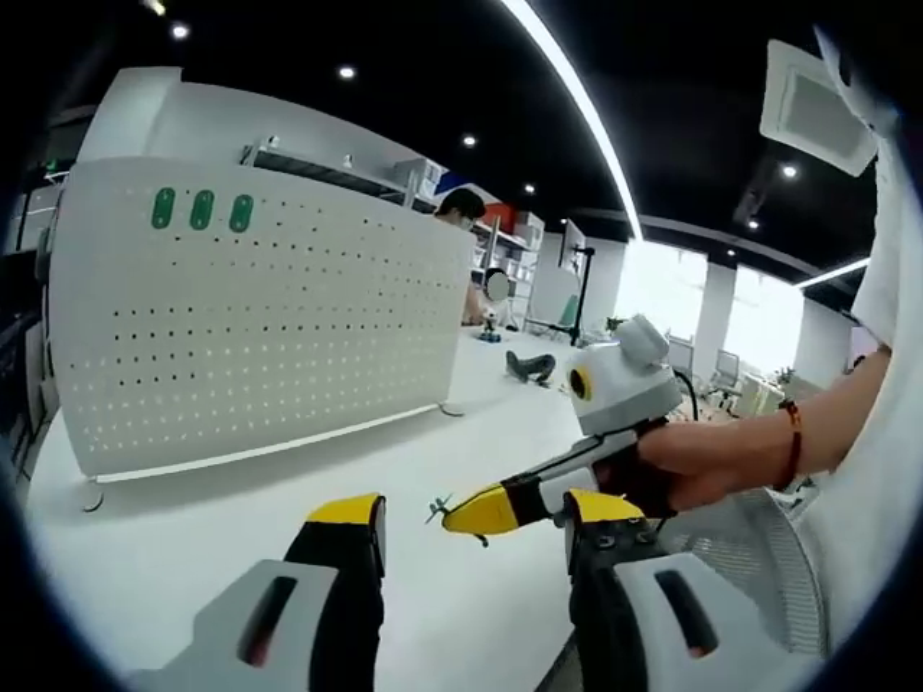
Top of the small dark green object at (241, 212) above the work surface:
338 mm.
